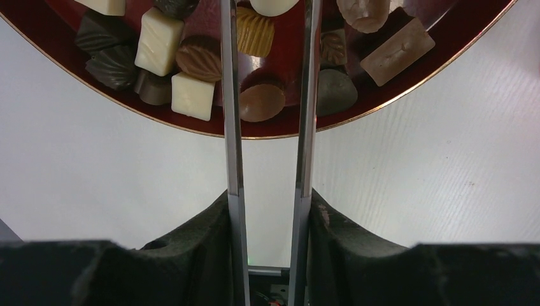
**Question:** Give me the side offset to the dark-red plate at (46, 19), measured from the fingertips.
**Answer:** 0.136 m left to line up with the dark-red plate.

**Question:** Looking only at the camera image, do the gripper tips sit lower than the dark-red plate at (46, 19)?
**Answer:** Yes.

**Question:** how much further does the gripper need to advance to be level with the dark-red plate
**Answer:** Approx. 0.089 m.

